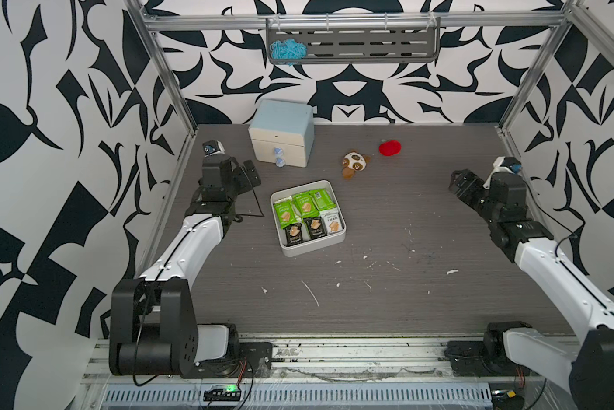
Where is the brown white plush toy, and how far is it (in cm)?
(354, 161), 108.0 cm
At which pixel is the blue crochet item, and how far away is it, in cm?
(291, 51), 92.0 cm
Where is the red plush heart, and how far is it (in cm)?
(389, 148), 114.1 cm
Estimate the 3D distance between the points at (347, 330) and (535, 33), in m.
0.986
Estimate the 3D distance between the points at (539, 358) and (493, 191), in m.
0.289
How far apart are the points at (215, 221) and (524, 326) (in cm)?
63.8
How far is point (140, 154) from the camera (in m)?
0.962
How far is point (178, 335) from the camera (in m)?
0.417
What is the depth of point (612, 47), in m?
0.767
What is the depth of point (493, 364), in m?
0.686
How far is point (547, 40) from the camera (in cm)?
98.9
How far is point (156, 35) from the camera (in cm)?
98.2
